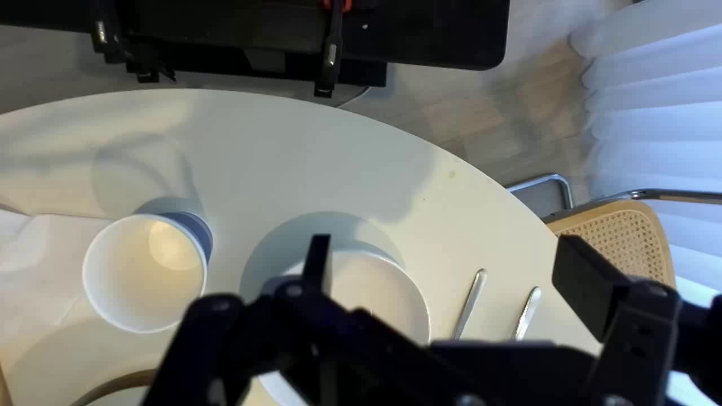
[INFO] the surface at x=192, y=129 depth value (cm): 40.2
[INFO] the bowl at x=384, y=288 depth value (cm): 45.4
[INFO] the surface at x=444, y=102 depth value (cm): 131.0
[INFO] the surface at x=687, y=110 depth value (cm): 100.4
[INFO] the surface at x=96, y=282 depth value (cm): 31.4
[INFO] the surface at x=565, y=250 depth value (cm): 15.0
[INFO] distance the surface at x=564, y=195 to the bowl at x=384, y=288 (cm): 120.0
